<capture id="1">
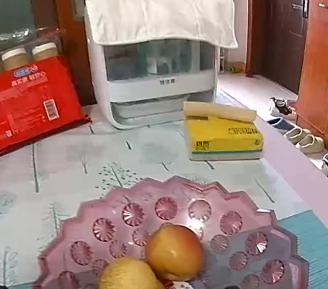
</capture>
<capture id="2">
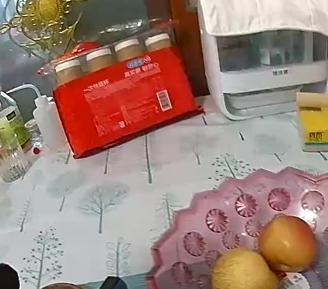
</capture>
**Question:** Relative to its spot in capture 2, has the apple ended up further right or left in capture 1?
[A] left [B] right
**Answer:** A

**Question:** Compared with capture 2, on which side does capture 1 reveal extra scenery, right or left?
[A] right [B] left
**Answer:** A

